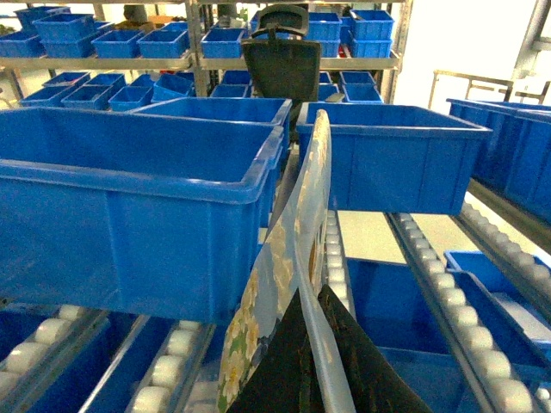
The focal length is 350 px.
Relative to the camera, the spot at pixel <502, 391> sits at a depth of 0.318 meters.
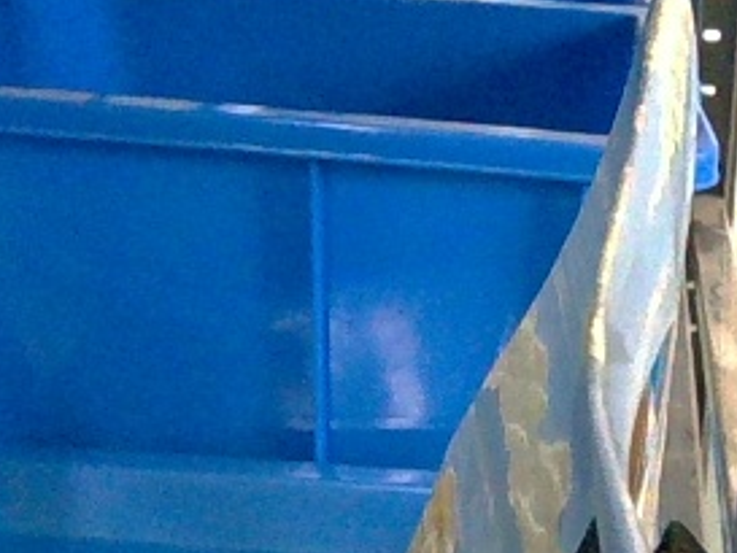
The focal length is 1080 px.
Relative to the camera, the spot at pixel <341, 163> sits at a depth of 0.397 meters.
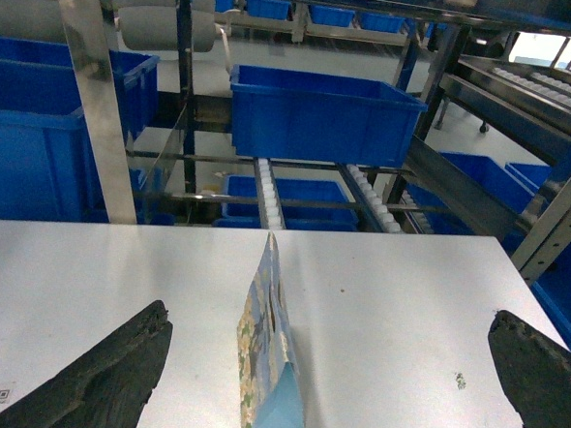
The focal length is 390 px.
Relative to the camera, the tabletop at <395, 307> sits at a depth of 0.486 meters.
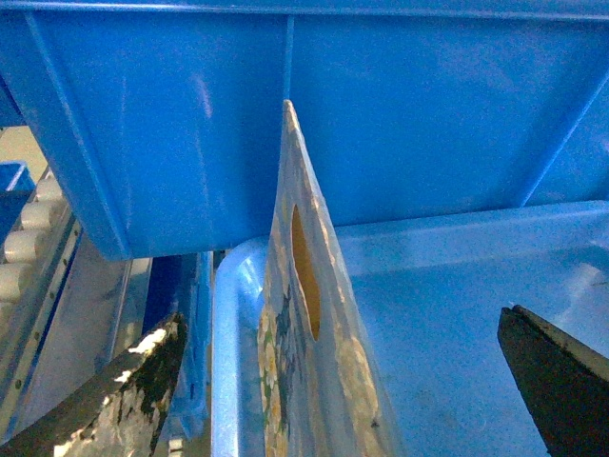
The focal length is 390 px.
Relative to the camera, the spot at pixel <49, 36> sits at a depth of 0.147 meters.
